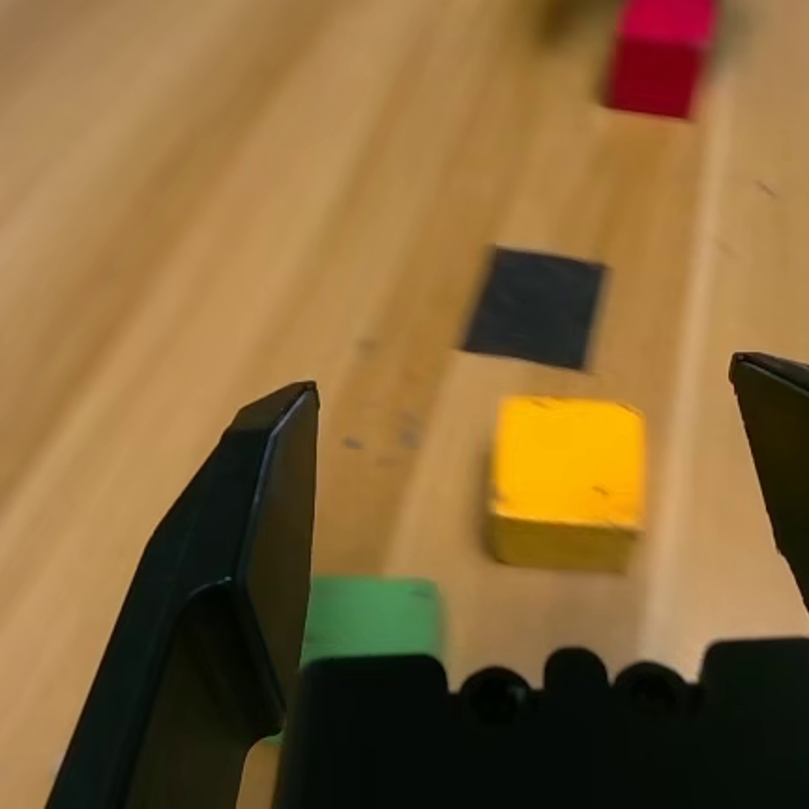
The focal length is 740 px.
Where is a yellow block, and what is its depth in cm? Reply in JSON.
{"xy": [570, 484], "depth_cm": 20.6}
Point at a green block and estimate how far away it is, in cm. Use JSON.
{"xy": [371, 624], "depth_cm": 18.7}
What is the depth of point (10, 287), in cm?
32.0
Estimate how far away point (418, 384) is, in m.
0.274
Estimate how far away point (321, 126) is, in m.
0.368
